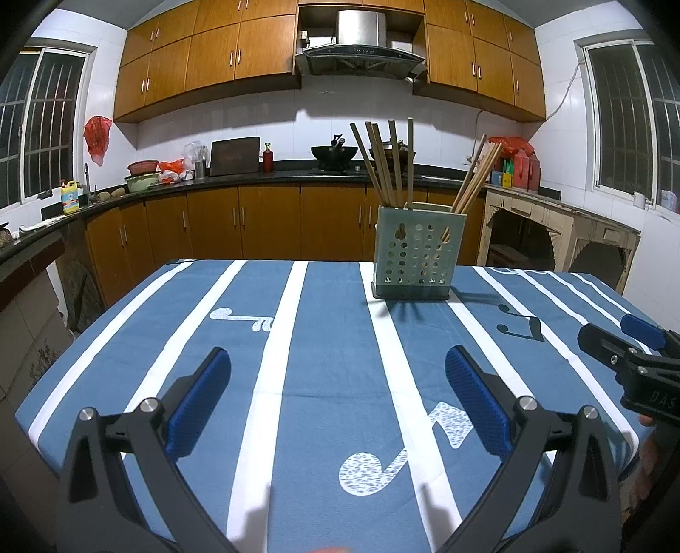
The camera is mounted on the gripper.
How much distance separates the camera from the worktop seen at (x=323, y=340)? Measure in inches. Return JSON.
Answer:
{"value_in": 12.3}
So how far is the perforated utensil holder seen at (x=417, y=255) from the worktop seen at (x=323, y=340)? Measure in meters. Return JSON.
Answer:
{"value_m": 0.189}
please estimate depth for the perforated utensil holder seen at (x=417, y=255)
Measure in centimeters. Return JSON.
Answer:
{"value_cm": 38.2}
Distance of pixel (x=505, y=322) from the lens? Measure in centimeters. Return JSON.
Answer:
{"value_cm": 34.3}
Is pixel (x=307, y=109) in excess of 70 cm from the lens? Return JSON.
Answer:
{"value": true}
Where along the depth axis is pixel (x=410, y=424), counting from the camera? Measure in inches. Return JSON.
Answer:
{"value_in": 7.8}
